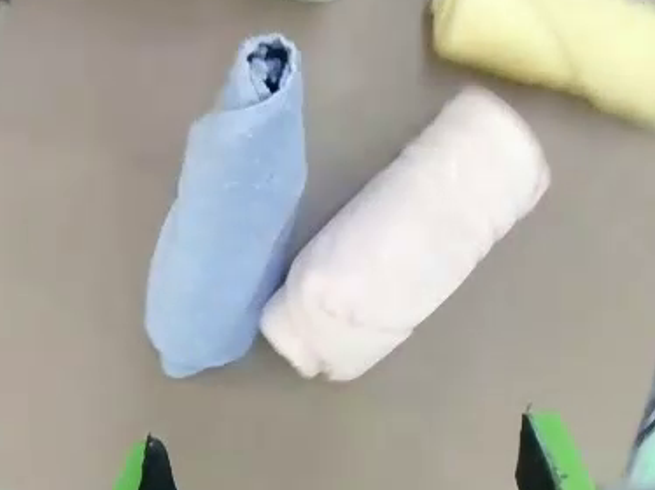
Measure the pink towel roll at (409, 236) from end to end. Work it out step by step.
Actual span ~ 21.9 cm
Opposite edges: (288, 359), (524, 122)
Span in pixels = sqrt((524 - 288)**2 + (359 - 122)**2) = 334 px
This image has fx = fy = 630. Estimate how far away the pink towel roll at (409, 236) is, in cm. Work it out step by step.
Depth = focal length * actual span / span in pixels = 630 * 21.9 / 334 = 41.3 cm
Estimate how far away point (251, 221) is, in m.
0.348
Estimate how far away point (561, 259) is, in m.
0.467
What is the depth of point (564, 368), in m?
0.473
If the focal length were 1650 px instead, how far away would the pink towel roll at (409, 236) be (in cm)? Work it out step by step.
Depth = focal length * actual span / span in pixels = 1650 * 21.9 / 334 = 108.2 cm
